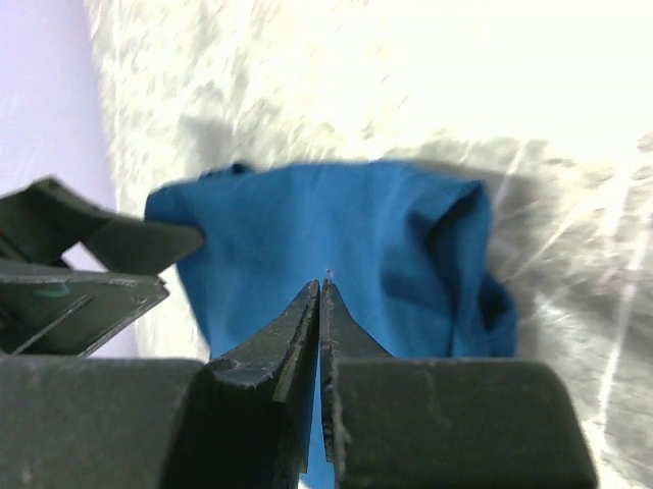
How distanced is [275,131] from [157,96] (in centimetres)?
19.1

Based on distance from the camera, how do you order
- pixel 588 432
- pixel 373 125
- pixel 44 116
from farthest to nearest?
pixel 44 116 > pixel 373 125 > pixel 588 432

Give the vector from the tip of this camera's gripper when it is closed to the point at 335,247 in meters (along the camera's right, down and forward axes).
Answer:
(0.006, -0.016, 0.063)

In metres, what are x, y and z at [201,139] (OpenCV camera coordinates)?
(-0.107, -0.083, 0.322)

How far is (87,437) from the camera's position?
0.030 m

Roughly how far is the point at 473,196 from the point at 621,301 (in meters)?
0.058

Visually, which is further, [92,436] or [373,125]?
[373,125]

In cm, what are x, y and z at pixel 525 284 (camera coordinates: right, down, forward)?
(7.2, 1.6, 15.0)

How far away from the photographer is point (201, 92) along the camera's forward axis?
30.4 cm

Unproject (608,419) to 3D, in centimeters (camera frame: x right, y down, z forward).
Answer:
(9.6, 6.2, 13.8)

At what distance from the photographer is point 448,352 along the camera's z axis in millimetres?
163

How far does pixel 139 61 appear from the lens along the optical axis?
386mm

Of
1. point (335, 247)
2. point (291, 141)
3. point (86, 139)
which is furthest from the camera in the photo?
point (86, 139)

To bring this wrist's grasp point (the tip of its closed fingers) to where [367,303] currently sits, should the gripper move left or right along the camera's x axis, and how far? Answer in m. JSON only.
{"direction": "right", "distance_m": 0.022}

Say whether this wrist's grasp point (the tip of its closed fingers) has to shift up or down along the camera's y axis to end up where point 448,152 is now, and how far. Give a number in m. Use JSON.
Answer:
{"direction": "up", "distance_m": 0.055}

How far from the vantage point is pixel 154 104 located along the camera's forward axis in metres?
0.378

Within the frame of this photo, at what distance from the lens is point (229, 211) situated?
0.871ft

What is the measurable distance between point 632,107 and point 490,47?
1.98 inches

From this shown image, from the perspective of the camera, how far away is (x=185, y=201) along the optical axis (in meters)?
0.281

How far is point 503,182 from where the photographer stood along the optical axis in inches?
5.82

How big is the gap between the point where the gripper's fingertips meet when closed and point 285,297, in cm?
11.3

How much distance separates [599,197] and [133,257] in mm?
285

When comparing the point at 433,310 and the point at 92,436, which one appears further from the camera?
the point at 433,310

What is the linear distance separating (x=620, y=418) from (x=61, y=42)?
0.646 m

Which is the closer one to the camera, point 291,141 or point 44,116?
point 291,141

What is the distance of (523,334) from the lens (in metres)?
0.155

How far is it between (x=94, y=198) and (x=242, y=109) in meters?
0.424
